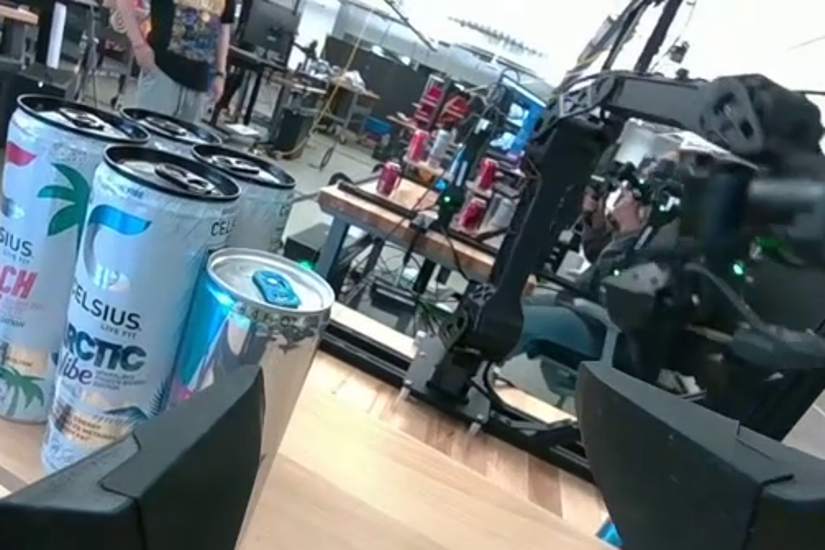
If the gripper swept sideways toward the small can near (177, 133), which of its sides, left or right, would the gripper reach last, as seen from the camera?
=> left
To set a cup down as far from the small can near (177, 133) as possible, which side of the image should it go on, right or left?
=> right
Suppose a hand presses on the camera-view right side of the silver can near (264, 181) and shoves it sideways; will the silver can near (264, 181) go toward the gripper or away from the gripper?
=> away from the gripper
